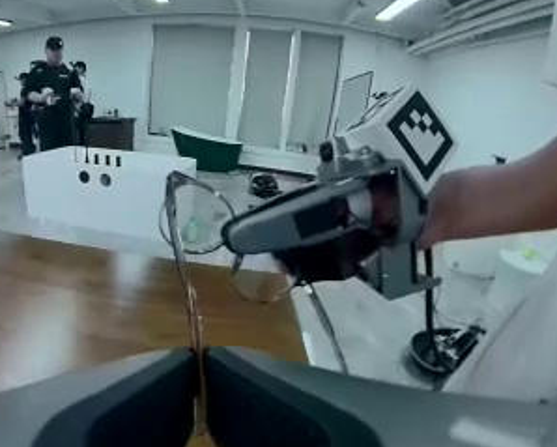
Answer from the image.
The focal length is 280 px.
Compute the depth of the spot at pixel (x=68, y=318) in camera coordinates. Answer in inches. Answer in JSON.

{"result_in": 13.8}

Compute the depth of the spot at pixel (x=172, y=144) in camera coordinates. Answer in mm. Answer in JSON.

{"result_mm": 4569}

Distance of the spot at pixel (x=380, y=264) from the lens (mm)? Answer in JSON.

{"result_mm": 245}

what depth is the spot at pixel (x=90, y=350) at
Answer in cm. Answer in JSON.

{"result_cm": 32.0}

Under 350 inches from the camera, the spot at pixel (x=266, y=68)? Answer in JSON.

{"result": true}

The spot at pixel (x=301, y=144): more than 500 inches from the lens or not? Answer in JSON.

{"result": false}

